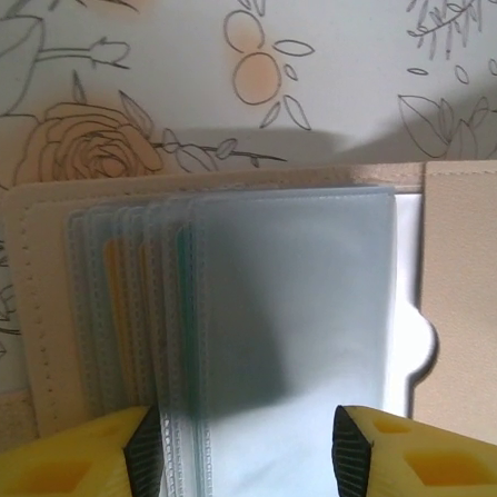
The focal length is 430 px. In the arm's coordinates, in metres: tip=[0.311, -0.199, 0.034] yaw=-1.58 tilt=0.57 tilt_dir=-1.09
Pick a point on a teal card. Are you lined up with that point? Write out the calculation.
Teal card: at (189, 322)
Going straight down, the gripper lands at: (231, 409)
Error right in the picture: about -0.009 m
Error up in the picture: about 0.022 m
Picture right, in the arm's axes = (cos(yaw), sin(yaw)) = (cos(-1.58), sin(-1.58)) = (-0.009, -1.000)
Picture up, in the arm's axes = (-sin(yaw), cos(yaw)) = (1.000, -0.009)
Move = error right * picture right + error up * picture up = -0.009 * (-0.009, -1.000) + 0.022 * (1.000, -0.009) = (0.022, 0.009) m
New position = tip + move = (0.311, -0.199) + (0.022, 0.009) = (0.333, -0.190) m
Distance to move = sqrt(0.022^2 + 0.009^2) = 0.024 m
Lined up (within 0.02 m)? 0.024 >= 0.02, so no
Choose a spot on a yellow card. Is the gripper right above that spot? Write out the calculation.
Yellow card: at (116, 306)
Going straight down, the gripper lands at: (231, 409)
Error right in the picture: about -0.023 m
Error up in the picture: about 0.027 m
Picture right, in the arm's axes = (cos(yaw), sin(yaw)) = (cos(-1.58), sin(-1.58)) = (-0.009, -1.000)
Picture up, in the arm's axes = (-sin(yaw), cos(yaw)) = (1.000, -0.009)
Move = error right * picture right + error up * picture up = -0.023 * (-0.009, -1.000) + 0.027 * (1.000, -0.009) = (0.027, 0.023) m
New position = tip + move = (0.311, -0.199) + (0.027, 0.023) = (0.338, -0.176) m
Distance to move = sqrt(0.027^2 + 0.023^2) = 0.035 m
Lined up (within 0.02 m)? 0.035 >= 0.02, so no
